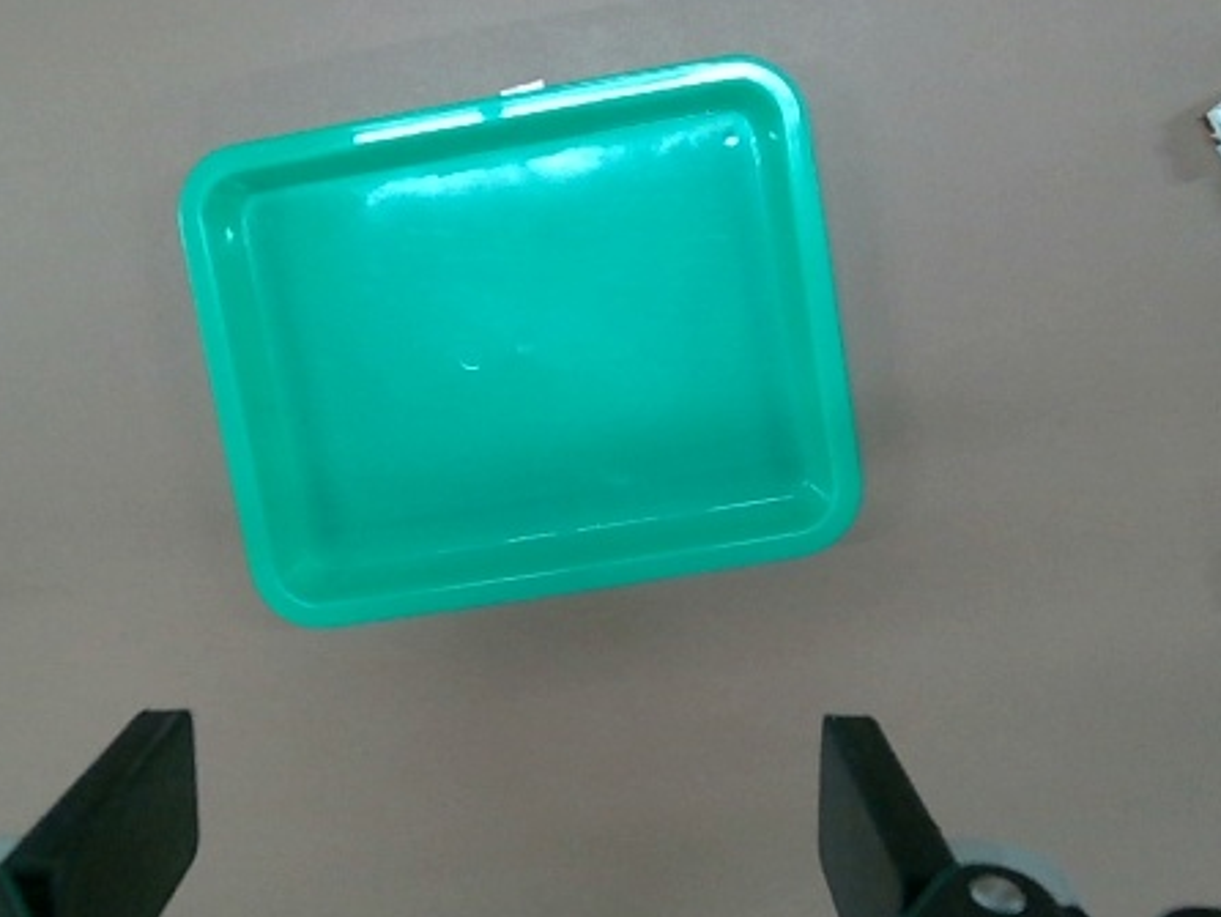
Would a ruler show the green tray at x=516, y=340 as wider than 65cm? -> No.
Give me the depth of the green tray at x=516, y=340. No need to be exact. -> About 59cm.
